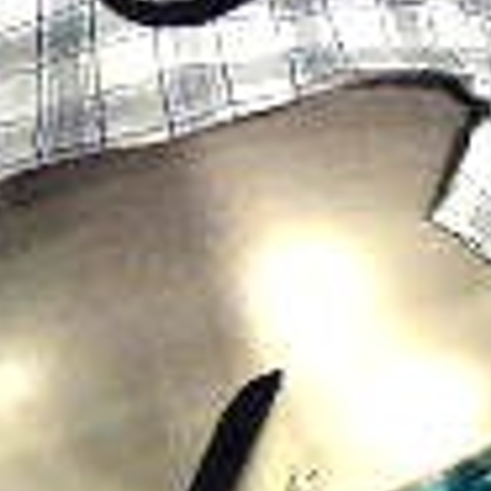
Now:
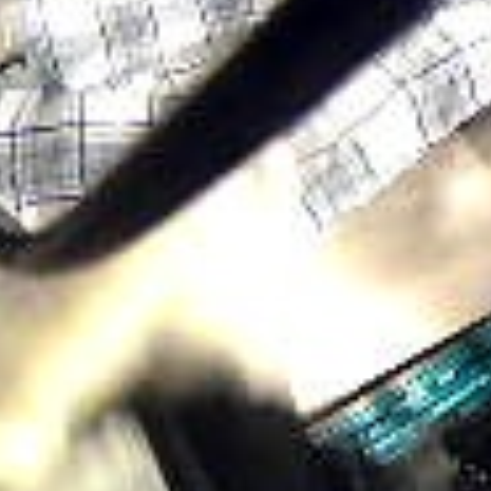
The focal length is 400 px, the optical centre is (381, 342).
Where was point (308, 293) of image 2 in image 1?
[409, 363]
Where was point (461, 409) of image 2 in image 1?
out of view
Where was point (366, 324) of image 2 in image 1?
[468, 401]
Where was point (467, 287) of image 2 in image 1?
out of view
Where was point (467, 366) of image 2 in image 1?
out of view
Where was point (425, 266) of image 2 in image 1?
out of view
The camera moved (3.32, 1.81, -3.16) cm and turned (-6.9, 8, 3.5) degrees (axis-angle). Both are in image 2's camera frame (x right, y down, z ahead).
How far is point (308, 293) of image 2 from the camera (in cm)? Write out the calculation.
Match in image 1: (409, 363)
Lens distortion: small
With the camera's turn undone = (409, 363) rotated by (6.9, -8, -3.5) degrees = (353, 315)
Shift in x = 353 - 308 = 45 px
Pixels from centre = 353 - 381 = -28 px
Depth = (focal length * move right - pixels from centre * move ahead) / shift = (400 * 3.32 - (-28) * (-3.16)) / 45 = (1328 - 88.48) / 45 = 1239.52 / 45 = 27.5 cm
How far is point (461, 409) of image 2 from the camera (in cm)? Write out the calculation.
Match in image 1: out of view, so can't triangulate
Depth by eye ≈ 50.7 cm
